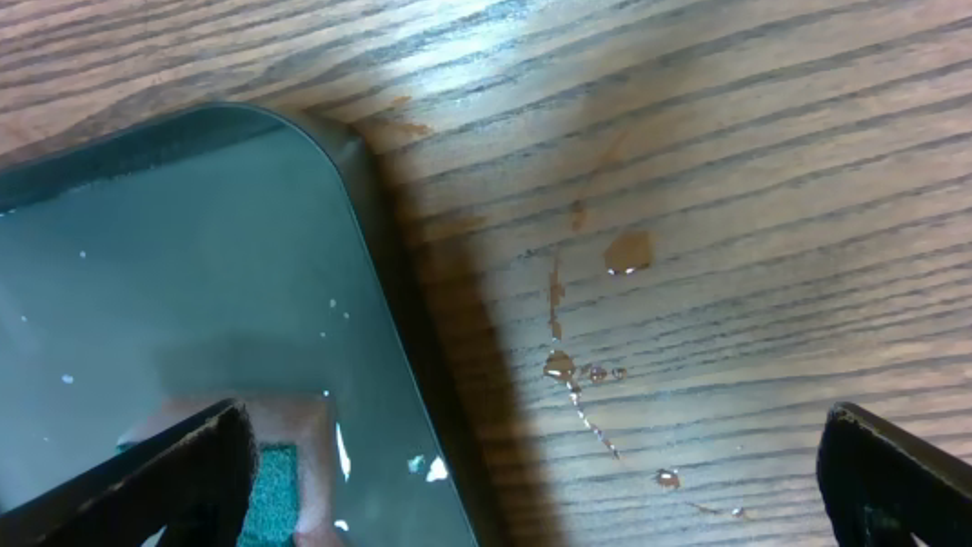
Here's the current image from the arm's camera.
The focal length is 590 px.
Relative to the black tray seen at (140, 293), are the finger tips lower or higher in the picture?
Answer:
lower
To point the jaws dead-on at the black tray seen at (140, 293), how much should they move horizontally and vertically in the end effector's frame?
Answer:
left 12.1cm / down 2.5cm
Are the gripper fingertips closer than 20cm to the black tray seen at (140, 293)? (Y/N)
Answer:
Y
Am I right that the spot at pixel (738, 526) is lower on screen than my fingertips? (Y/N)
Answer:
Y
